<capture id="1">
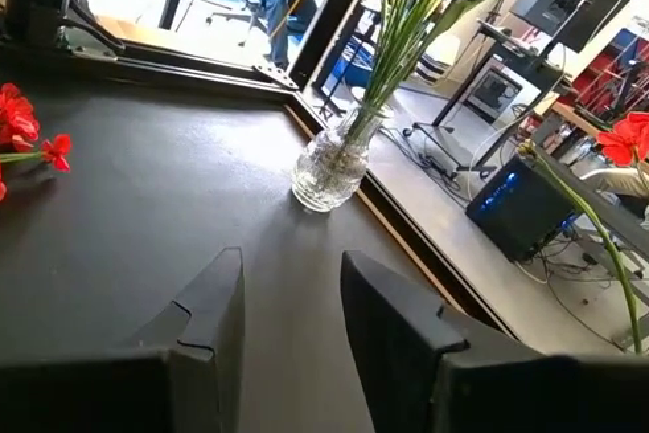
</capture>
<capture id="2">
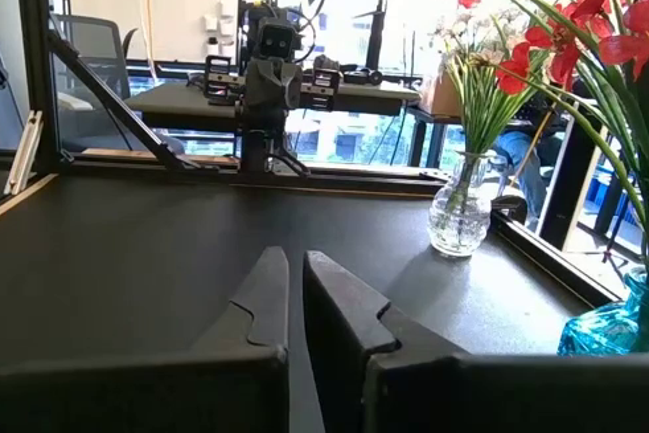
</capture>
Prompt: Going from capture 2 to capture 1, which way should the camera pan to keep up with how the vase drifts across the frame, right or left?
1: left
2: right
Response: 1

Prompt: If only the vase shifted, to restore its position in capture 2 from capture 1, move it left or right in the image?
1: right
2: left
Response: 1

